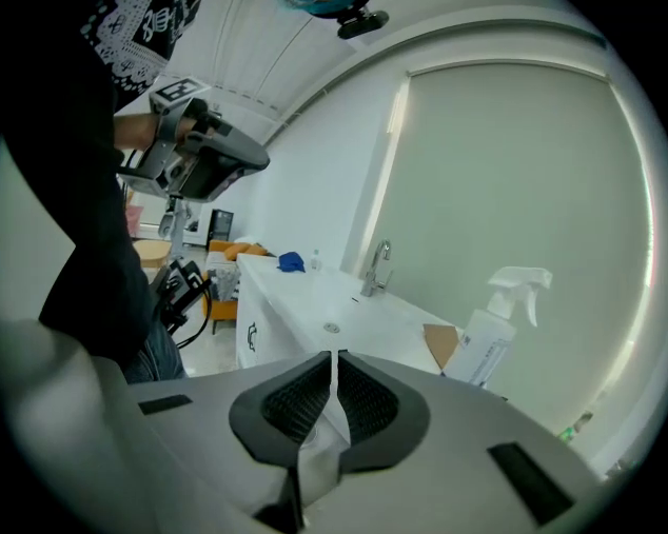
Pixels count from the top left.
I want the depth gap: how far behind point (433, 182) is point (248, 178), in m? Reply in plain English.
Around 2.67 metres, I think.

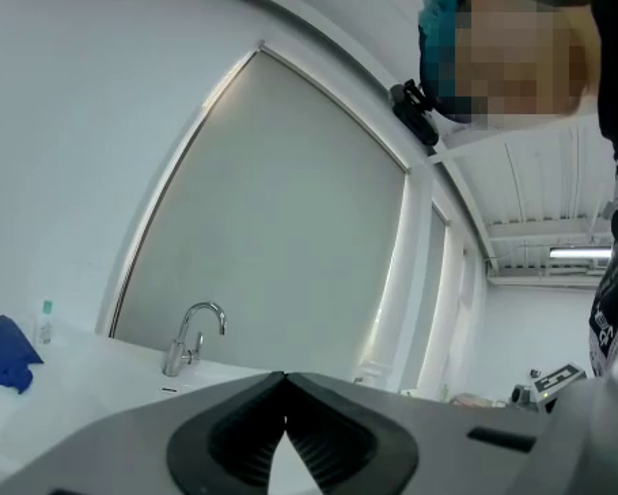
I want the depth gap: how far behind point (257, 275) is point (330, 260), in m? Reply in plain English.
Around 0.29 metres, I think.

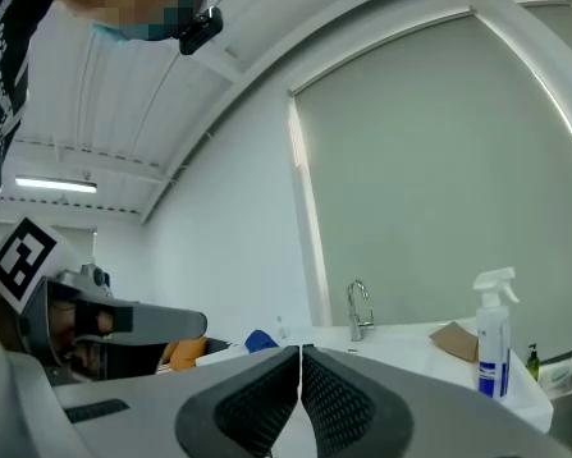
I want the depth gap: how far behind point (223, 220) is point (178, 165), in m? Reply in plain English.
Around 0.84 metres, I think.

